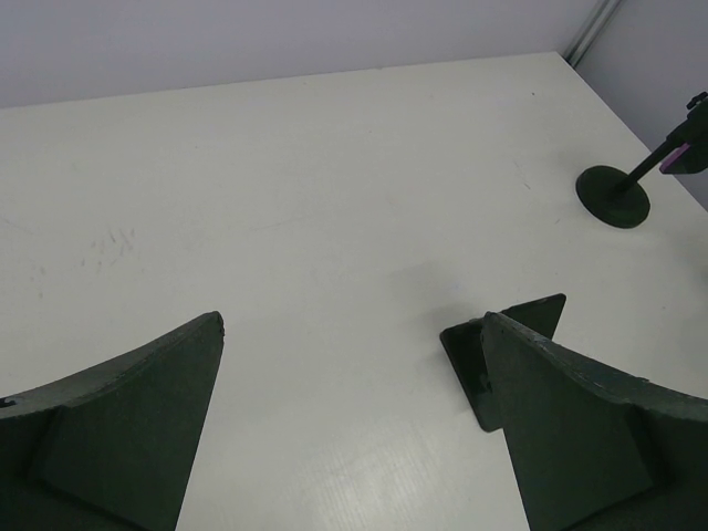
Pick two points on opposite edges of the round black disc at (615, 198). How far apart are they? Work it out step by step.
Physical size: about 10.7 cm
Opposite edges: (584, 172), (642, 221)
Size in pixels = sqrt((642 - 584)^2 + (221 - 172)^2) = 76 px
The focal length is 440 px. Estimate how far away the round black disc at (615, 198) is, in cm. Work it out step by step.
Depth = focal length * physical size / size in pixels = 440 * 10.7 / 76 = 61.9 cm
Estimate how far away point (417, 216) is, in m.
0.559
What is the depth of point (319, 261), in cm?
49.4
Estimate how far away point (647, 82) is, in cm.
76.5
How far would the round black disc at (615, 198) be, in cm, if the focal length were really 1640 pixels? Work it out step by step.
Depth = focal length * physical size / size in pixels = 1640 * 10.7 / 76 = 230.9 cm
